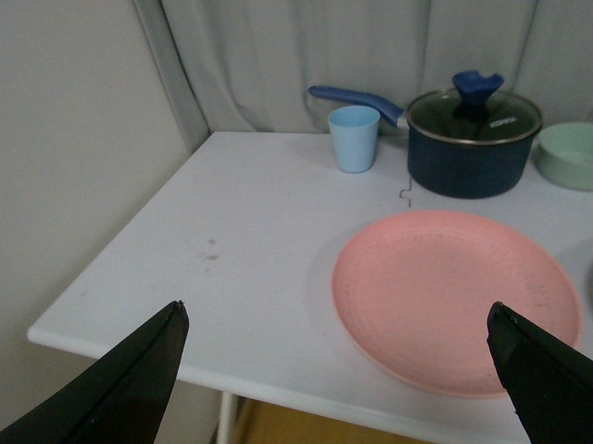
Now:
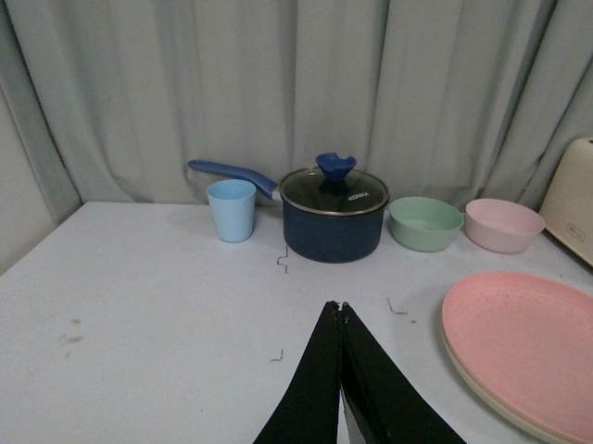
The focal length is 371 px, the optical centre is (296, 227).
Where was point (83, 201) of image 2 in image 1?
[211, 131]
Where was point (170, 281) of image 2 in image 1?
[292, 210]
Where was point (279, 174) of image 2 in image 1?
[406, 99]
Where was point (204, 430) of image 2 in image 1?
[326, 351]
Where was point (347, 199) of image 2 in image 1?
[488, 125]
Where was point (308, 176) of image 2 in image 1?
[439, 99]
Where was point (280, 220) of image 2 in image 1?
[404, 150]
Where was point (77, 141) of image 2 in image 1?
[205, 71]
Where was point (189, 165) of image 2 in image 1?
[309, 91]
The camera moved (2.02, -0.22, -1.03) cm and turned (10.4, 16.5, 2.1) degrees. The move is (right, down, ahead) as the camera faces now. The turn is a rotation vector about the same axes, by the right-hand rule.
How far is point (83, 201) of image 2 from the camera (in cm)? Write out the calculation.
Match in image 1: (211, 131)
Lens distortion: small
With the camera's turn undone = (211, 131) rotated by (-10.4, -16.5, -2.1) degrees = (89, 199)
Shift in x = 89 − 83 = 6 px, too small to triangulate
Depth by eye ≈ 70.7 cm
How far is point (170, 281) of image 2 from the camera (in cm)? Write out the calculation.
Match in image 1: (292, 210)
Lens distortion: small
With the camera's turn undone = (292, 210) rotated by (-10.4, -16.5, -2.1) degrees = (182, 281)
Shift in x = 182 − 170 = 12 px
Pixels from centre = 182 − 296 = -114 px
Depth = (focal length × move right − pixels from centre × move ahead) / shift = (371 × 2.02 − (-114) × (-1.03)) / 12 = (749.42 − 117.42) / 12 = 632 / 12 = 52.7 cm
